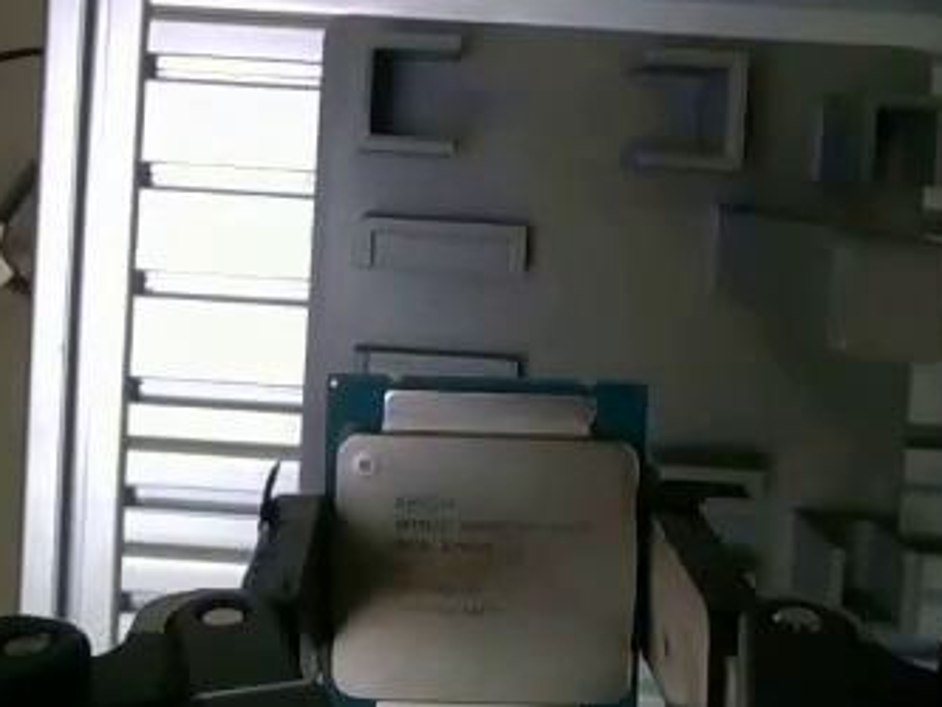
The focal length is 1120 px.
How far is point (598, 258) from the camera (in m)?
0.400
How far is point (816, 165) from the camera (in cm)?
39.7
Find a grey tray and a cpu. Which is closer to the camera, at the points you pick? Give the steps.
Grey tray: pixel (620, 210), depth ≈ 39.9 cm
Cpu: pixel (487, 561), depth ≈ 15.6 cm
Comparison: 15.6 < 39.9
Closer: cpu
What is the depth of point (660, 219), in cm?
39.9
